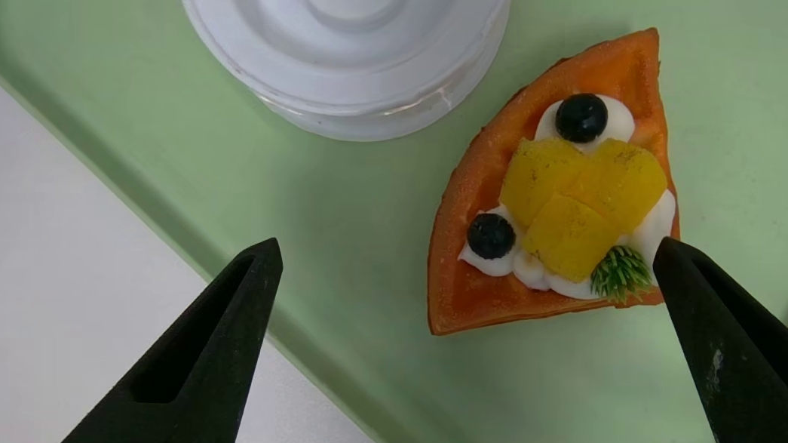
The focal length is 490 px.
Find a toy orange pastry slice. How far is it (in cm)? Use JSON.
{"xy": [556, 219], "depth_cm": 12.4}
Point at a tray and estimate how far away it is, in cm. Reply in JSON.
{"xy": [538, 417], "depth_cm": 18.1}
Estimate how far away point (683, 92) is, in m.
0.173
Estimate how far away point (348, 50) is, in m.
0.154
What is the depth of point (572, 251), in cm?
12.6
